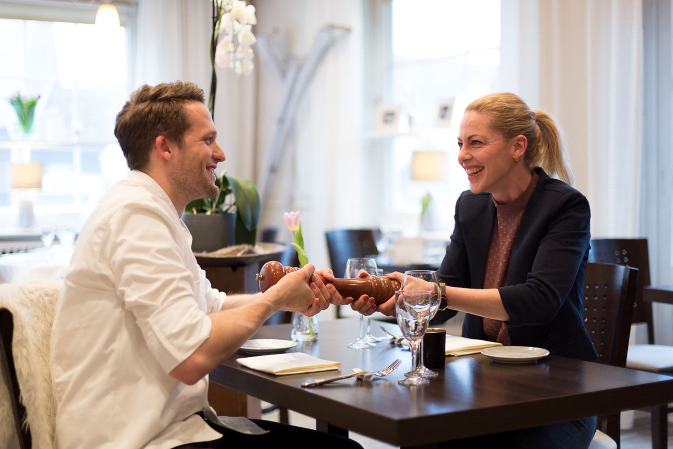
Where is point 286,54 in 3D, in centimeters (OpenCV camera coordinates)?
(-45, -152, 602)

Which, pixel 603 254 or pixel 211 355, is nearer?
pixel 211 355

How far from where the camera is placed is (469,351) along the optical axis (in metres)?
1.58

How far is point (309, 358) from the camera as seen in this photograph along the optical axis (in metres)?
1.50

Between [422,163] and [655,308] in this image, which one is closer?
[655,308]

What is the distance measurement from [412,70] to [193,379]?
14.2ft

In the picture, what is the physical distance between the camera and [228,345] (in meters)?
1.25

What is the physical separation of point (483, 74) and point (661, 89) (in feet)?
4.22

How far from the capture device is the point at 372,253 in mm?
4297

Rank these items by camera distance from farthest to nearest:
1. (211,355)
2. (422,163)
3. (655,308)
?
(422,163) → (655,308) → (211,355)

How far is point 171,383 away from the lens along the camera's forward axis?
129cm

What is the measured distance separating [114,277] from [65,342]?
6.5 inches

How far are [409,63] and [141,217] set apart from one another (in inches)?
167

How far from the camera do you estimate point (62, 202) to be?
5836 mm

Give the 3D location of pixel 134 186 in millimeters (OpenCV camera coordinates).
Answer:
(-420, -80, 1399)

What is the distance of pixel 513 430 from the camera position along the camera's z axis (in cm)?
124

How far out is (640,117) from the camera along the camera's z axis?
135 inches

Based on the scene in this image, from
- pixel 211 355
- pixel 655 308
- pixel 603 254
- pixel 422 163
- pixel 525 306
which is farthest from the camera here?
pixel 422 163

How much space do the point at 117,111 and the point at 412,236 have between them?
3.12 meters

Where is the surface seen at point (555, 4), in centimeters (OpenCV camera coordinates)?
(119, -120, 366)

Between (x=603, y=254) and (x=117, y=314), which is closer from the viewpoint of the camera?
(x=117, y=314)

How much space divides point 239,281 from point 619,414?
139 cm

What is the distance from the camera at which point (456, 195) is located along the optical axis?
4887mm
